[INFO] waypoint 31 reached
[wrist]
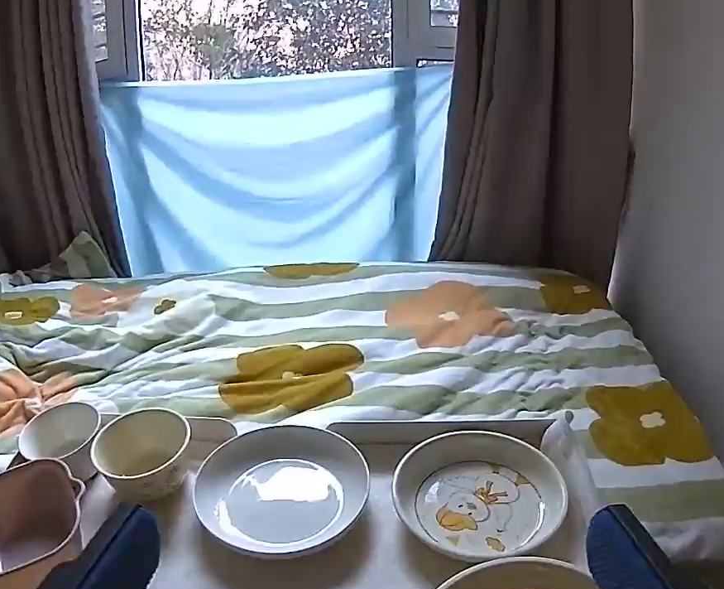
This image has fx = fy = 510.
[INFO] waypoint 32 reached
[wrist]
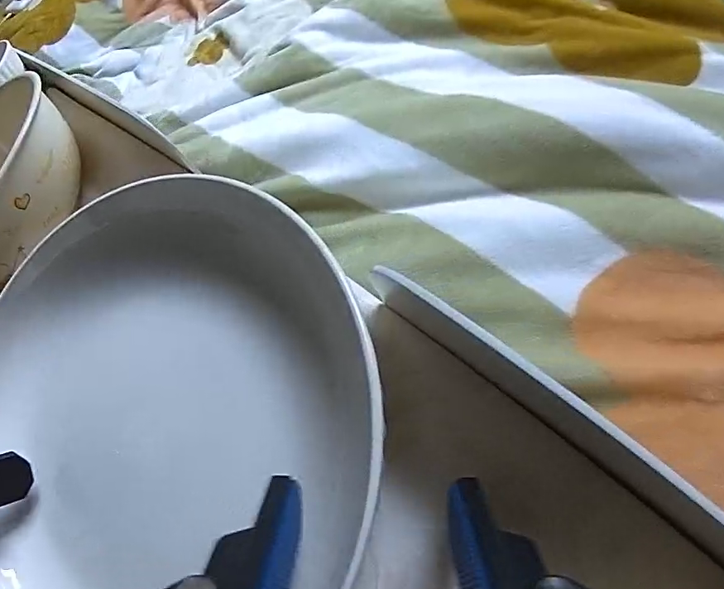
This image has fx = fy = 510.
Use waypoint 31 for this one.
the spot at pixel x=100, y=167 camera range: 4.9 feet
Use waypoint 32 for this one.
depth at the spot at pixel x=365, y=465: 0.4 feet
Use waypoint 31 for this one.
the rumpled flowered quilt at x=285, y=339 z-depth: 3.6 feet
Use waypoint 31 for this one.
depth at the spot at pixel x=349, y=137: 5.2 feet
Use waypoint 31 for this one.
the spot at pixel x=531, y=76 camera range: 4.4 feet
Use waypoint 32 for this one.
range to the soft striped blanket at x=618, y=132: 1.1 feet
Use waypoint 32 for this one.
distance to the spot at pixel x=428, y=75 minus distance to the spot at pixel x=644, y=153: 0.3 feet
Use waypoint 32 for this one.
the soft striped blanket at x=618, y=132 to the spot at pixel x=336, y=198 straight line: 0.7 feet
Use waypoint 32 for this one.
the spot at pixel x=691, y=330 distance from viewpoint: 0.9 feet
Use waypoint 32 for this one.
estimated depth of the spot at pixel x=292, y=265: 0.5 feet
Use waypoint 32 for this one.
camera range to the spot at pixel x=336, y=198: 1.2 feet
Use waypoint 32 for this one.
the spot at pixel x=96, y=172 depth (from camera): 0.7 feet
